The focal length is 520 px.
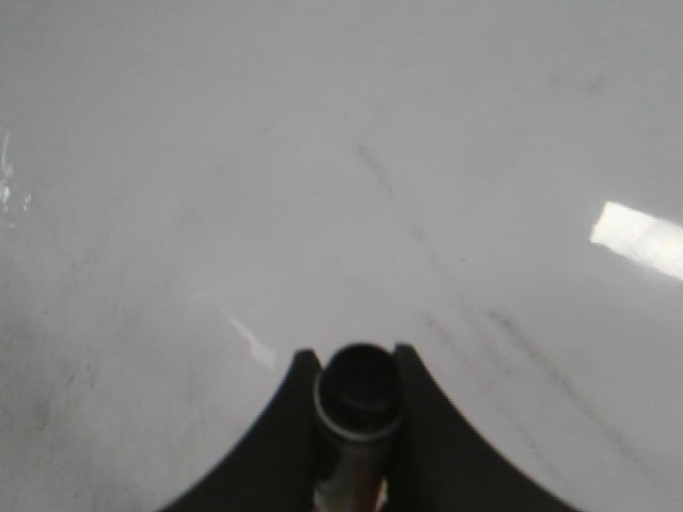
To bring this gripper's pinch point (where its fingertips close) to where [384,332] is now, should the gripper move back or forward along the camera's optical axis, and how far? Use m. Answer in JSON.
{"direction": "forward", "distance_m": 0.092}

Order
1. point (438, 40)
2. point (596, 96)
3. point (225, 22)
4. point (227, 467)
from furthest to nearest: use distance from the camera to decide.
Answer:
point (225, 22)
point (438, 40)
point (596, 96)
point (227, 467)

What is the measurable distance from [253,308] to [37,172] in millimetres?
189

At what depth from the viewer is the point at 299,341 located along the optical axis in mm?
220

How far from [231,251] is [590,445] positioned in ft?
0.551

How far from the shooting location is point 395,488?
9.2 cm

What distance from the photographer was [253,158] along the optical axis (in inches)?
10.46

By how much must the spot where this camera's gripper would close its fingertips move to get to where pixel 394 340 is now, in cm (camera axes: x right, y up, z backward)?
(1.9, -0.6, -8.9)

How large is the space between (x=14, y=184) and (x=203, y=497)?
334mm

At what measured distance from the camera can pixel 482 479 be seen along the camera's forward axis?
68mm

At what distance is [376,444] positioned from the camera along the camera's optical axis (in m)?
0.086

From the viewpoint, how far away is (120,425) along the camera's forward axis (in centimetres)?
23.7

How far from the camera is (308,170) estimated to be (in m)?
0.251

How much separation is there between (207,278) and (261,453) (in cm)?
18.3

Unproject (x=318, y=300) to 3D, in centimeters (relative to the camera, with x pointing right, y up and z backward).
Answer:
(-1.2, -2.4, -22.4)

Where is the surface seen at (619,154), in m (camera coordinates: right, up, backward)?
(0.105, 0.035, -0.202)

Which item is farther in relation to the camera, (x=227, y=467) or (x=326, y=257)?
(x=326, y=257)

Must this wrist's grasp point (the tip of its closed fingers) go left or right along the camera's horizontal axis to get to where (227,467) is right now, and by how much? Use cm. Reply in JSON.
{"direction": "left", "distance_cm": 1.7}

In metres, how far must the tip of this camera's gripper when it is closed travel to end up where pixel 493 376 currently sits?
0.091

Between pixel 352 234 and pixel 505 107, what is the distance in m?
0.085

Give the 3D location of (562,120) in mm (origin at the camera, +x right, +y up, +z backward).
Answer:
(88, 51, -214)

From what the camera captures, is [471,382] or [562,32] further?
[562,32]

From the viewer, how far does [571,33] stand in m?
0.225

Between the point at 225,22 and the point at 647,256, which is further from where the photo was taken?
the point at 225,22

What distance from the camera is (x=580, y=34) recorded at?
22.3 centimetres

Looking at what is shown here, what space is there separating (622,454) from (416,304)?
3.32 inches

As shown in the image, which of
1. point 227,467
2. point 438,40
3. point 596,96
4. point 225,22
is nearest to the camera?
point 227,467
